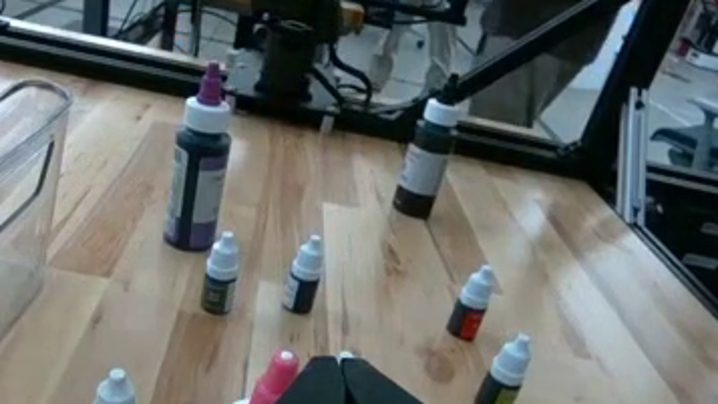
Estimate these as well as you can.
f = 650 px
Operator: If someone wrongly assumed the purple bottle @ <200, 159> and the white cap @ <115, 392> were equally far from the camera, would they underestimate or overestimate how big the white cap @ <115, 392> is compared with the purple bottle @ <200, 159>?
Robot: overestimate
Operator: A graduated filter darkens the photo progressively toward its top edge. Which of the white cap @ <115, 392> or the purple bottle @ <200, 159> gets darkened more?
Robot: the purple bottle
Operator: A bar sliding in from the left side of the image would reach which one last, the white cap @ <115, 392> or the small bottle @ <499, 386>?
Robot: the small bottle
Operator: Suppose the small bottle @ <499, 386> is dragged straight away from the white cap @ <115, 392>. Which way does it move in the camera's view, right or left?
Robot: right
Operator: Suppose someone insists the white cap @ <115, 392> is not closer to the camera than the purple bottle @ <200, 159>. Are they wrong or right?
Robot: wrong
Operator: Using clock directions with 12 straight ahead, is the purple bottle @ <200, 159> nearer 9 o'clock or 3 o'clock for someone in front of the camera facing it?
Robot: 3 o'clock
